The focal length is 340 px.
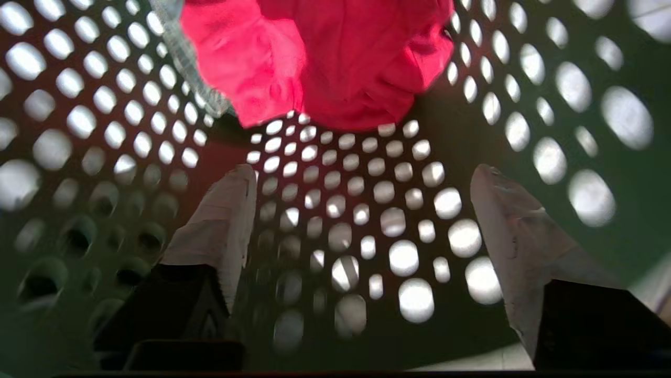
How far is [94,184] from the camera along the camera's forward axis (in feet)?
0.78

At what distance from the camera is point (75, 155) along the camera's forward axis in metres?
0.23

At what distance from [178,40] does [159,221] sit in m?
0.17

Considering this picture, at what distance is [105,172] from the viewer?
247 mm

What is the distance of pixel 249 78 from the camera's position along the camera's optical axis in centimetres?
34.2

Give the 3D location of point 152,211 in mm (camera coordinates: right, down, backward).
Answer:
(-148, 16, -267)

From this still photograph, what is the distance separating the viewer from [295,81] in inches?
13.80

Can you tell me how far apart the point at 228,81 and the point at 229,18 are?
0.192ft

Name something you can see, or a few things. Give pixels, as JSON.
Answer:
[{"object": "red garment", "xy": [325, 58]}, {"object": "basket", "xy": [524, 132]}]

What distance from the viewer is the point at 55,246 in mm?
189

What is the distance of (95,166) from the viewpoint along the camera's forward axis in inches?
9.52

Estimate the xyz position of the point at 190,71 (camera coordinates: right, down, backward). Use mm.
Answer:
(-147, -119, -334)

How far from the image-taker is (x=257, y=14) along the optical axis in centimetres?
30.8
